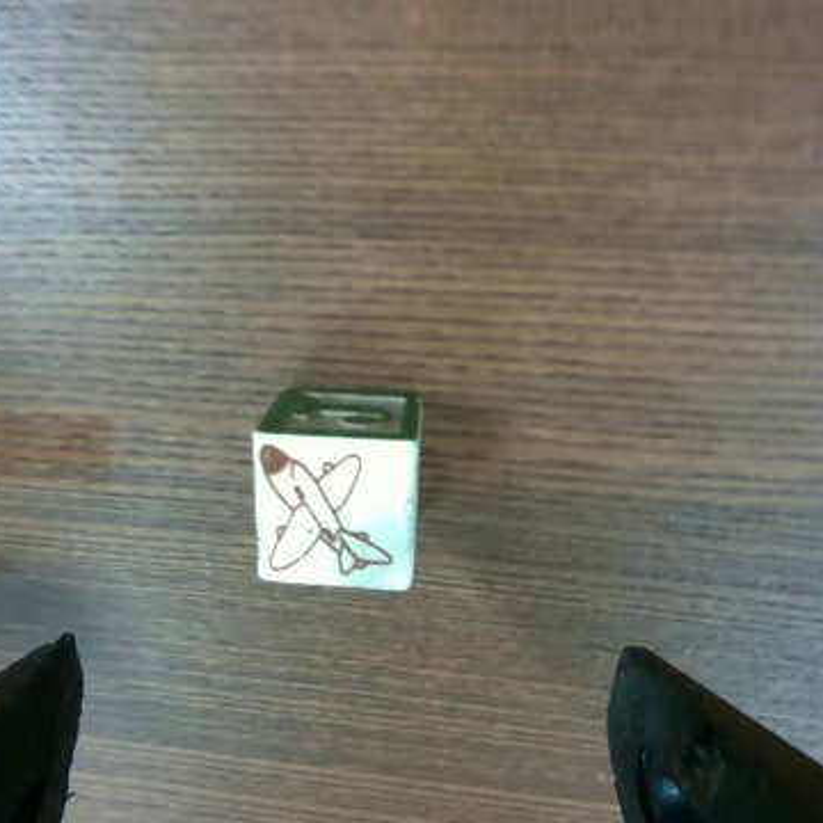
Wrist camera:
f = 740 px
In this image, how far are the gripper's fingertips from the aeroplane cube at <339, 435>?
A. 0.02 meters B. 0.05 meters C. 0.08 meters D. 0.03 meters
-> B
